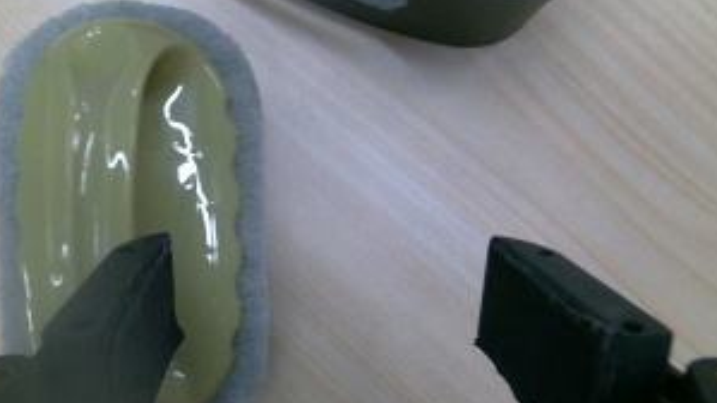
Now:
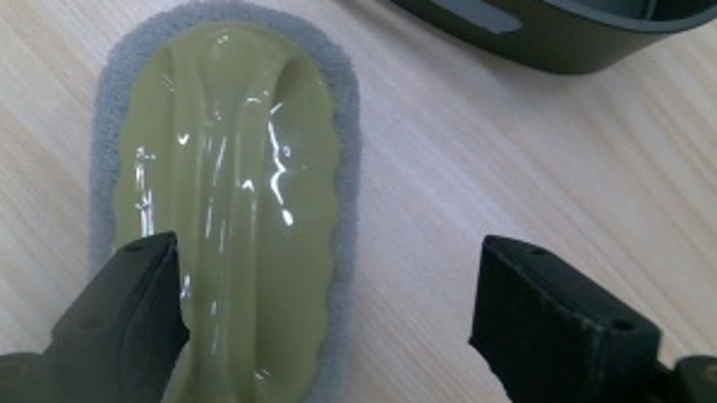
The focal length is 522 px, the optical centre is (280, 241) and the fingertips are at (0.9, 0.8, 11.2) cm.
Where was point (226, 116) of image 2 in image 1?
[94, 107]
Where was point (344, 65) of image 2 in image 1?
[235, 53]
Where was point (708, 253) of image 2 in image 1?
[631, 211]
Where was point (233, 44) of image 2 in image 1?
[104, 37]
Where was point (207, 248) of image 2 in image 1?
[84, 242]
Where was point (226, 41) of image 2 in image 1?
[97, 35]
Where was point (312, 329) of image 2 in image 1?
[224, 317]
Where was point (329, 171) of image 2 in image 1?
[227, 158]
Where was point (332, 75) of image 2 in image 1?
[223, 64]
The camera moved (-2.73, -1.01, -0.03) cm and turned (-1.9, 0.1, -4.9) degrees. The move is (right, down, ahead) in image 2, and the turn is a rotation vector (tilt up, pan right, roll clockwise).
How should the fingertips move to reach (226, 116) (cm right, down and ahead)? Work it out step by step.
Same point in image 1: (94, 107)
Lens distortion: small
Corrected for the turn = (94, 107) rotated by (1.9, -0.1, 4.9) degrees = (104, 73)
Shift in x = 104 − 226 = -122 px
Pixels from centre = 104 − 280 = -176 px
Depth = (focal length × move right − pixels from centre × move ahead) ÷ shift = (522 × (-2.73) − (-176) × (-0.03)) ÷ (-122) = (-1425.06 − 5.28) ÷ (-122) = -1430.34 ÷ (-122) = 11.7 cm
Right of the camera = (x − centre x) × depth ÷ focal length = (226 − 280) × 11.7 ÷ 522 = -1.2 cm
Down from the camera = (y − centre y) × depth ÷ focal length = (116 − 241) × 11.7 ÷ 522 = -2.8 cm
Offset = (right, down, depth) − fingertips = (-1.2, -2.8, 11.7) − (0.9, 0.8, 11.2) = (-2.1, -3.6, 0.5) cm
Would closing now pinch that exact spot? no
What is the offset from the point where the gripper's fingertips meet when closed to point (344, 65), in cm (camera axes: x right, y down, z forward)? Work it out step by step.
Same point in image 1: (235, 53)
Lens distortion: small
Corrected for the turn = (235, 53) rotated by (1.9, -0.1, 4.9) degrees = (251, 30)
Shift in x = 251 − 344 = -93 px
Pixels from centre = 251 − 280 = -29 px
Depth = (focal length × move right − pixels from centre × move ahead) ÷ shift = (522 × (-2.73) − (-29) × (-0.03)) ÷ (-93) = (-1425.06 − 0.87) ÷ (-93) = -1425.93 ÷ (-93) = 15.3 cm
Right of the camera = (x − centre x) × depth ÷ focal length = (344 − 280) × 15.3 ÷ 522 = 1.9 cm
Down from the camera = (y − centre y) × depth ÷ focal length = (65 − 241) × 15.3 ÷ 522 = -5.2 cm
Offset = (right, down, depth) − fingertips = (1.9, -5.2, 15.3) − (0.9, 0.8, 11.2) = (1.0, -6.0, 4.1) cm
Would closing now pinch that exact spot? no
